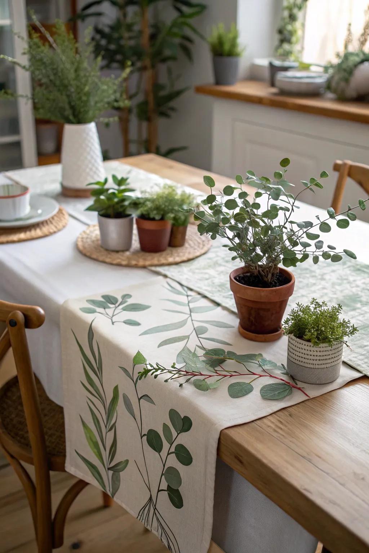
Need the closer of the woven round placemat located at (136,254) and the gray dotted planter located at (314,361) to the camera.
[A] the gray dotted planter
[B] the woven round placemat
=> A
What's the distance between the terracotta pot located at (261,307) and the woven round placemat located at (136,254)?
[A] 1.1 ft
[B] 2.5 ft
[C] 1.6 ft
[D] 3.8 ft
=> C
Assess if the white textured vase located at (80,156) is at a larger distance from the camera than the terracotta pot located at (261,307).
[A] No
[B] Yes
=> B
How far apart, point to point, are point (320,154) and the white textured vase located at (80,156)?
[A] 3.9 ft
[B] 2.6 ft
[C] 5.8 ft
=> A
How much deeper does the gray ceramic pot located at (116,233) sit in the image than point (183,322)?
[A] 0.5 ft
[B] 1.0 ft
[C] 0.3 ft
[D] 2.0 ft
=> B
